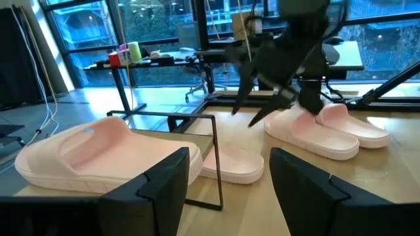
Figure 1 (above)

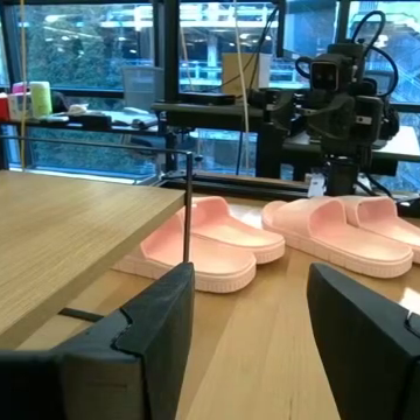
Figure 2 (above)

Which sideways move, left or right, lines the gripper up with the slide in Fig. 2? Right
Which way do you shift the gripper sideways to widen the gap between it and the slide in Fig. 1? Right
